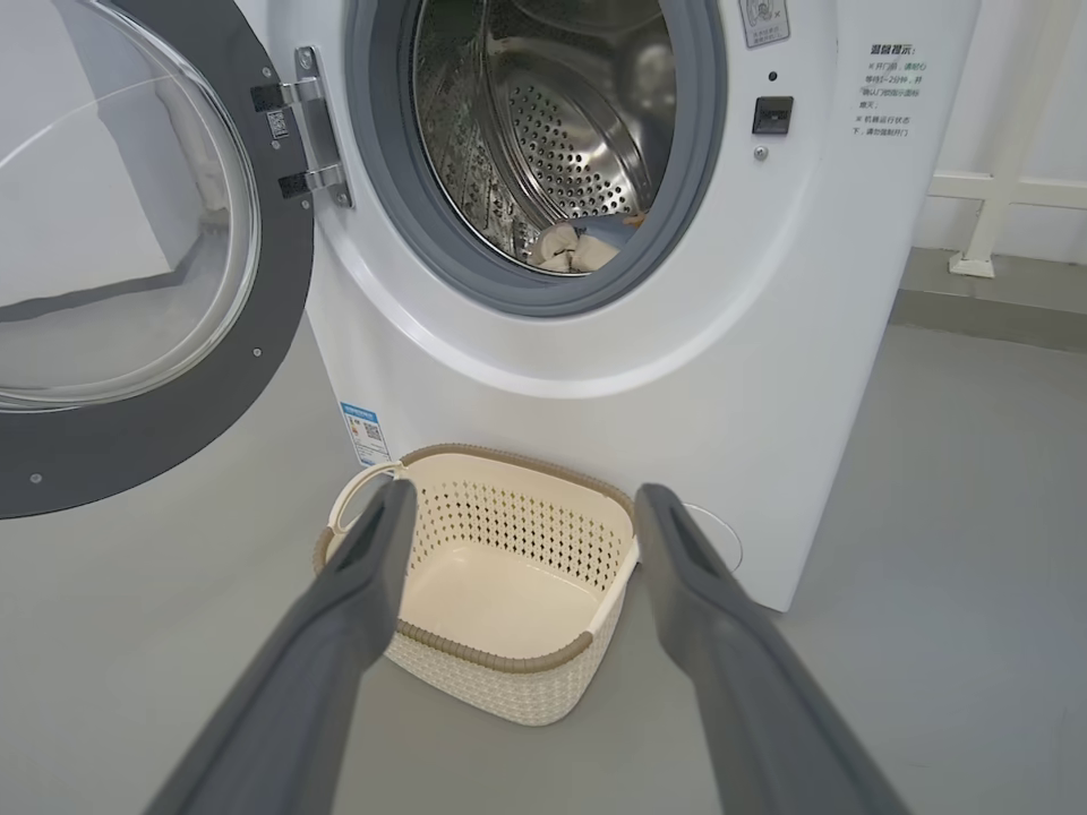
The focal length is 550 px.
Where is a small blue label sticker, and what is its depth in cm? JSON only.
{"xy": [364, 432], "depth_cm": 71.5}
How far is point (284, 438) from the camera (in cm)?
87.7
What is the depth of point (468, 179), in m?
0.592
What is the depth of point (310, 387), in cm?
100.2
